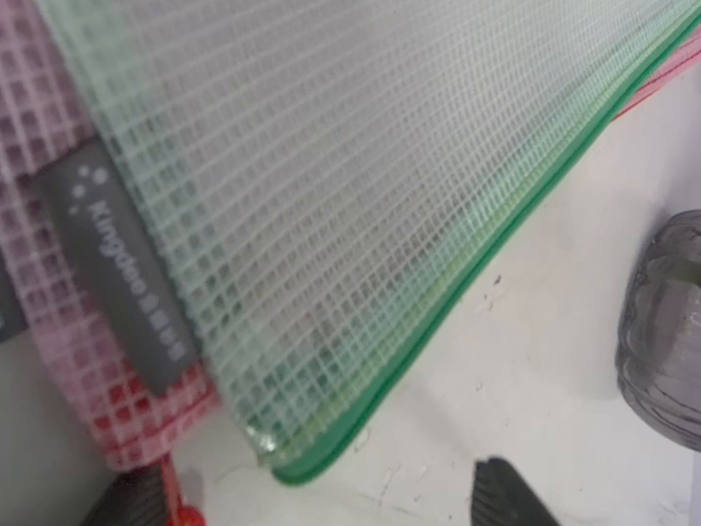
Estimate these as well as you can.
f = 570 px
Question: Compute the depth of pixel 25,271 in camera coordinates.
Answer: 71 millimetres

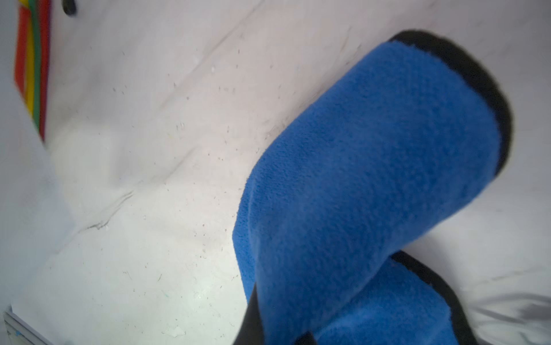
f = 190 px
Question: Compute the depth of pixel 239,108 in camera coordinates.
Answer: 149 millimetres

